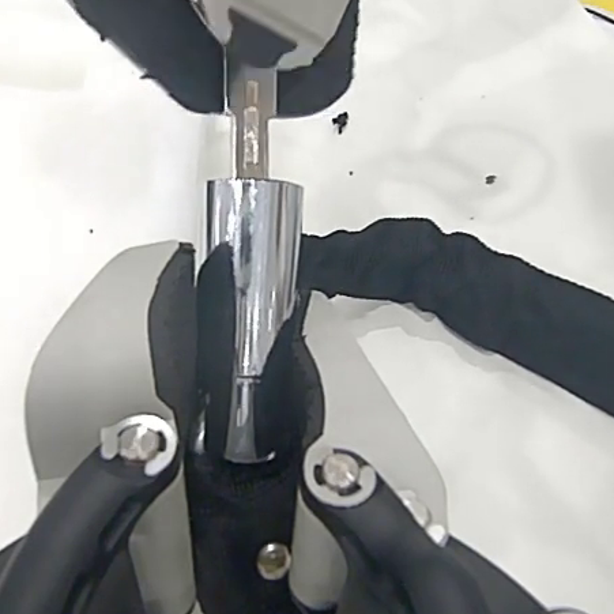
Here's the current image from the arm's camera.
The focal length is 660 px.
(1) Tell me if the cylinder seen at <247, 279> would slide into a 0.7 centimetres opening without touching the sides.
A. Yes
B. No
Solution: B.
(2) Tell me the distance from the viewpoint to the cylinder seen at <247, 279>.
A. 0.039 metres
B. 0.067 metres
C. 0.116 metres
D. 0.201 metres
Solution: C.
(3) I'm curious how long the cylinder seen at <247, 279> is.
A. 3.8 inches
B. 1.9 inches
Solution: B.
